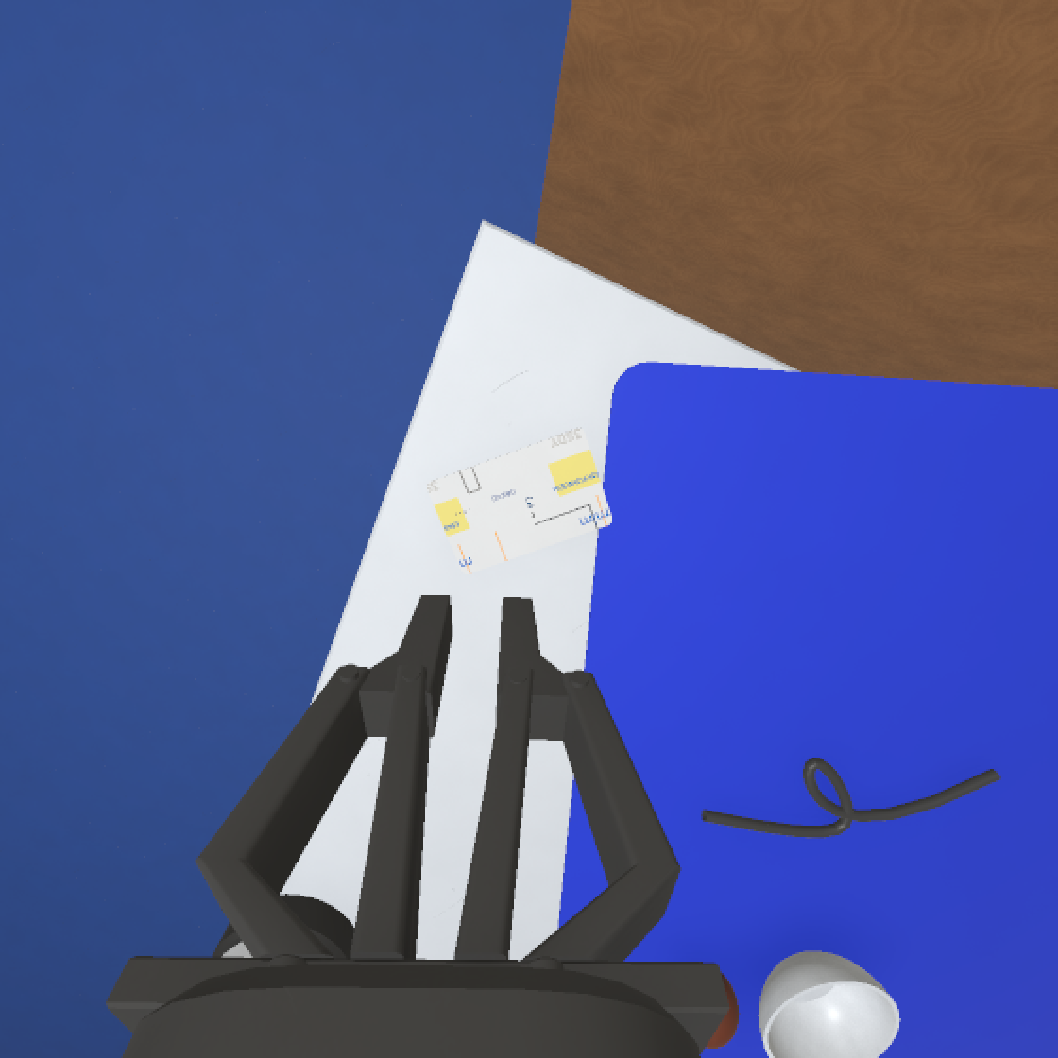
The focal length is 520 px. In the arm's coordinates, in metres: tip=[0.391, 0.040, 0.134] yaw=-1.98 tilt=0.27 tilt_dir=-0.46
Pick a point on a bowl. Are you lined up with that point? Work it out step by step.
Bowl: at (826, 1009)
Going straight down, the gripper lands at: (491, 520)
Gap right in the image ≈ 0.247 m
Gap up in the image ≈ -0.353 m
Image right, in the arm's axes = (cos(yaw), sin(yaw)) = (cos(-1.98), sin(-1.98)) = (-0.398, -0.917)
Image up, in the arm's axes = (-sin(yaw), cos(yaw)) = (0.917, -0.398)
Move = gap right × image right + gap up × image up = 0.247 × (-0.398, -0.917) + (-0.353) × (0.917, -0.398) = (-0.422, -0.086) m
Target = tip + move = (0.391, 0.040) + (-0.422, -0.086) = (-0.031, -0.046) m
Length of the move = √((-0.422)² + (-0.086)²) = 0.431 m
Lined up (within 0.02 m)? 0.431 ≥ 0.02, so no
